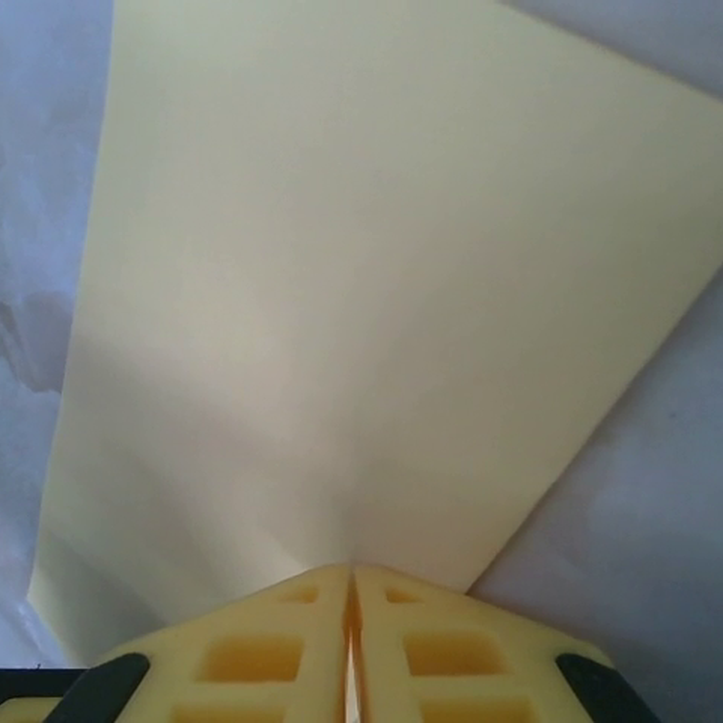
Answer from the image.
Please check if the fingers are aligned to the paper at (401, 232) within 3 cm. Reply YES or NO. NO
